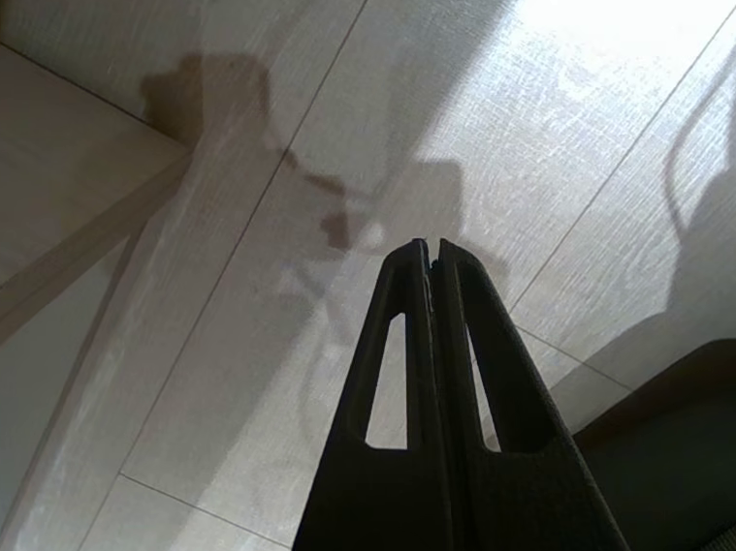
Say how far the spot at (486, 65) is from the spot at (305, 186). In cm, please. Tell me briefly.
Estimated: 14.2cm.
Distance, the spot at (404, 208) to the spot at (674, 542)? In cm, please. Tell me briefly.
I'd say 25.8cm.
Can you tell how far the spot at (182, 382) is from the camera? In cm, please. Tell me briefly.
50.3cm from the camera.
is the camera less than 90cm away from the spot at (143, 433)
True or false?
true
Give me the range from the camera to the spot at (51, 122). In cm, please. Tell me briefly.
33.2cm, roughly.
